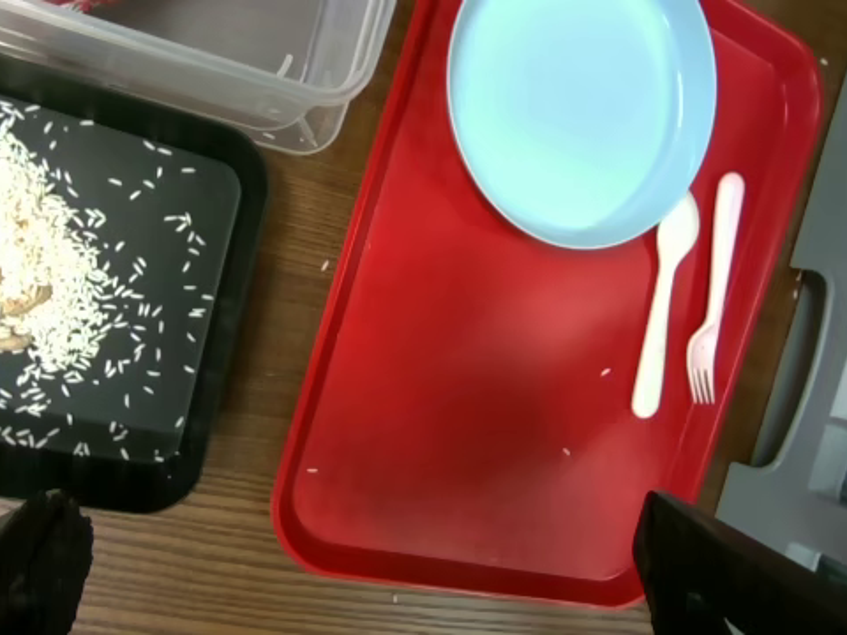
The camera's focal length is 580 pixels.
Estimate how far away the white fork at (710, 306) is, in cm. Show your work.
Actual span ≈ 15.8 cm
Edge pixels: (696, 403), (730, 174)
Span in pixels = √((730 - 696)² + (403 - 174)²) = 232 px
Depth = focal length × actual span / span in pixels = 580 × 15.8 / 232 = 39.5 cm
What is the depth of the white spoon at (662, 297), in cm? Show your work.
Actual span ≈ 15.0 cm
Edge pixels: (636, 414), (686, 194)
Span in pixels = √((686 - 636)² + (414 - 194)²) = 226 px
Depth = focal length × actual span / span in pixels = 580 × 15.0 / 226 = 38.5 cm
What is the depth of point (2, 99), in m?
0.262
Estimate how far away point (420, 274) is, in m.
0.336
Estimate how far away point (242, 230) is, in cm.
29.9
